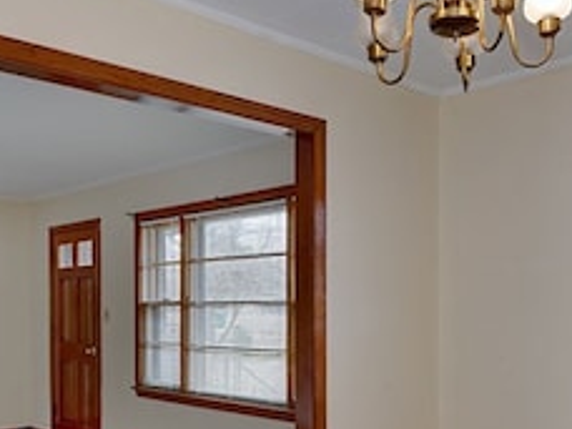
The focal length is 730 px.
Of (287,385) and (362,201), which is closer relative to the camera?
(362,201)

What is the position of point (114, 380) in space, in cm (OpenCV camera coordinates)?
(-152, 152, 670)

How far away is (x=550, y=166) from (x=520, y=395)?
3.70 feet

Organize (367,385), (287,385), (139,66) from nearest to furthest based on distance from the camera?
(139,66) < (367,385) < (287,385)

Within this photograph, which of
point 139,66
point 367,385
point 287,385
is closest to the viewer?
point 139,66

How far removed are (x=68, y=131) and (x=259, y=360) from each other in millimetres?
1978

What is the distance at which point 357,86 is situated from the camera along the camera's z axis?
366 centimetres

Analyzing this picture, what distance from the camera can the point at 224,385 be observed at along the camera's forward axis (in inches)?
217

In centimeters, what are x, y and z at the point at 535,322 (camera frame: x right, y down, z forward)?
(122, 53, 340)

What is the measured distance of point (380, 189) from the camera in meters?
3.68

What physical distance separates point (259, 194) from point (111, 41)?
247cm

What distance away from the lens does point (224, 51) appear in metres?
3.17

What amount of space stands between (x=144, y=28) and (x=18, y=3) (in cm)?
46

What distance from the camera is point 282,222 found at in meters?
5.16

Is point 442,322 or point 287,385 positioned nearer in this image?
point 442,322

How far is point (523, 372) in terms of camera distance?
342 cm

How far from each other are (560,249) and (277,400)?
244 centimetres

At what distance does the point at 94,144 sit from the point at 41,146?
1.28 feet

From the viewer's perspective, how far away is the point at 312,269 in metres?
3.37

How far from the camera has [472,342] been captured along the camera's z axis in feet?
12.1

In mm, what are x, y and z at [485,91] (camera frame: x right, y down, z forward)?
(1049, -623, 3788)

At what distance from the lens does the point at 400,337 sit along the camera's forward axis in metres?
3.67

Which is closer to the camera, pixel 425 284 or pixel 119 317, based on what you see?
pixel 425 284
